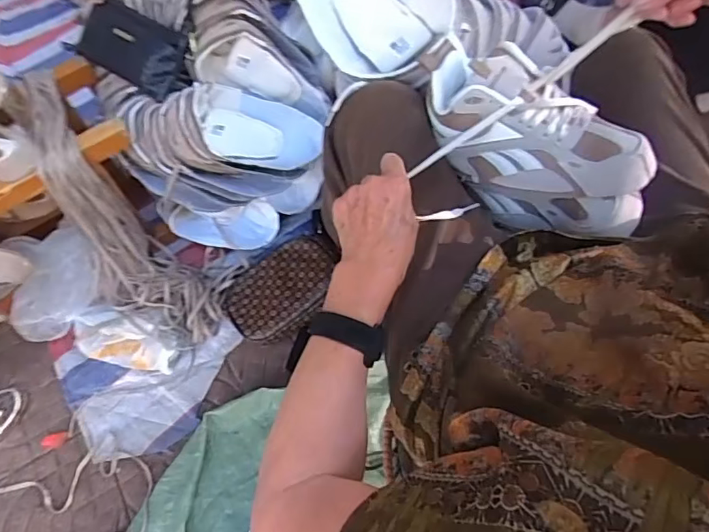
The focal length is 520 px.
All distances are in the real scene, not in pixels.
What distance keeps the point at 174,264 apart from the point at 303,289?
0.269 meters

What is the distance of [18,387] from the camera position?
3.182ft

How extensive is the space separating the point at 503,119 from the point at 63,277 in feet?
2.619

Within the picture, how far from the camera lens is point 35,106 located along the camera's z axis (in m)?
0.846

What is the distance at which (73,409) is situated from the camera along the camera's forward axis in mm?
940

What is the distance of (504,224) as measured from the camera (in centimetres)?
60.9

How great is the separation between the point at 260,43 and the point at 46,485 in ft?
2.707

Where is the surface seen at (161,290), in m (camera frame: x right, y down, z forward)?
(-0.353, 0.044, 0.954)

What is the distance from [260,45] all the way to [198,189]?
267 mm

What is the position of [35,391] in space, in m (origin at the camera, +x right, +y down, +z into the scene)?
(-0.593, 0.232, 0.968)

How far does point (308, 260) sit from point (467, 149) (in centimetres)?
46.0

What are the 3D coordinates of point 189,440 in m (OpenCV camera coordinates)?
(-0.274, 0.288, 0.863)

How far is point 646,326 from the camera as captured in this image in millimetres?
250

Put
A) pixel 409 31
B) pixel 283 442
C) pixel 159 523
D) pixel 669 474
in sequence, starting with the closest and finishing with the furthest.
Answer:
pixel 669 474, pixel 283 442, pixel 409 31, pixel 159 523

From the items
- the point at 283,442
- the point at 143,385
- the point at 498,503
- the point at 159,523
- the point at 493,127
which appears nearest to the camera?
the point at 498,503

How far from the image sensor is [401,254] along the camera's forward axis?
0.447 meters

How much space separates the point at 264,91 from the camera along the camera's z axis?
950mm

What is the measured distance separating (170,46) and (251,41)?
0.138 meters

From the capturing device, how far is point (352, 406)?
39.9cm

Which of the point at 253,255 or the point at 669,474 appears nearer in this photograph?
the point at 669,474

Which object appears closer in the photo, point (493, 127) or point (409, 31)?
point (493, 127)

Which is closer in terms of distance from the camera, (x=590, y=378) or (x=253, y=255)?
(x=590, y=378)

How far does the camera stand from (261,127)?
3.037 feet
